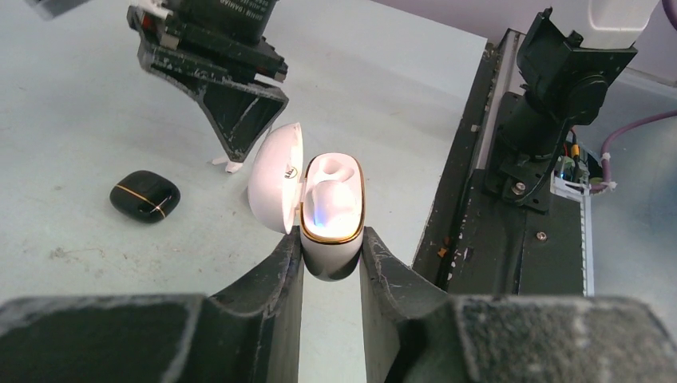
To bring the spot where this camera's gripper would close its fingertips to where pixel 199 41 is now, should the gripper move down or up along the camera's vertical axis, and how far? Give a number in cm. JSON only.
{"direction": "up", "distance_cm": 11.0}

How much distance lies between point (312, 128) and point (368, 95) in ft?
0.329

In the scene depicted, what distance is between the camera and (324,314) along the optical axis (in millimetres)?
272

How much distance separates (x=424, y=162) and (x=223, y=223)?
0.225 m

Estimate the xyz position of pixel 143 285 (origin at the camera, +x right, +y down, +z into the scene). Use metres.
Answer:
(-0.156, 0.073, 0.268)

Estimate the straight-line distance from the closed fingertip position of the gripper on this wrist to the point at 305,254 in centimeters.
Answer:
3.2

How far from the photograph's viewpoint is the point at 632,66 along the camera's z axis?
57.1 centimetres

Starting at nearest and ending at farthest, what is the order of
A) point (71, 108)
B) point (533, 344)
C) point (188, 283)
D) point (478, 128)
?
point (533, 344) → point (188, 283) → point (71, 108) → point (478, 128)

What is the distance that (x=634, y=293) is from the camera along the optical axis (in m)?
0.314

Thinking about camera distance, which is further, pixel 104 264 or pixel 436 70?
pixel 436 70

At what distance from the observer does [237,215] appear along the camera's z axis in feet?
1.040

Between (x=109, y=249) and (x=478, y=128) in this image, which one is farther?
(x=478, y=128)

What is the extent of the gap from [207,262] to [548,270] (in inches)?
12.04

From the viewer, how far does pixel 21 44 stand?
16.92 inches

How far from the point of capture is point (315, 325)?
10.48 inches

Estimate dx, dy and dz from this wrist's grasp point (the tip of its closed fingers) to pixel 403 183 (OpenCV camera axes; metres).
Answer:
(0.069, -0.026, 0.217)

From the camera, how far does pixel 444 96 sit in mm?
471

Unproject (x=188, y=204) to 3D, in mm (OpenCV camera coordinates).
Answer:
(-141, 12, 318)

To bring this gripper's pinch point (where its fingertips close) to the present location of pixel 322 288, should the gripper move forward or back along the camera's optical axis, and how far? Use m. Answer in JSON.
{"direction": "forward", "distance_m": 0.136}

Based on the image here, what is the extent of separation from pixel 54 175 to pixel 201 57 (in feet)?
0.718

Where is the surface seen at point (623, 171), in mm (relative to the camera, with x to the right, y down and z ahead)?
(347, -26, 418)

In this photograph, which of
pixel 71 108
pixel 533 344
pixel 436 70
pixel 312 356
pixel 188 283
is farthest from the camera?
pixel 436 70

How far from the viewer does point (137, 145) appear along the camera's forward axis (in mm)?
354

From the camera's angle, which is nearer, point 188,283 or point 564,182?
point 188,283

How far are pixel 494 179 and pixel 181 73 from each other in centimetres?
31.6

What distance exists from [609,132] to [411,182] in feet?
1.032

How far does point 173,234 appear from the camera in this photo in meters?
0.298
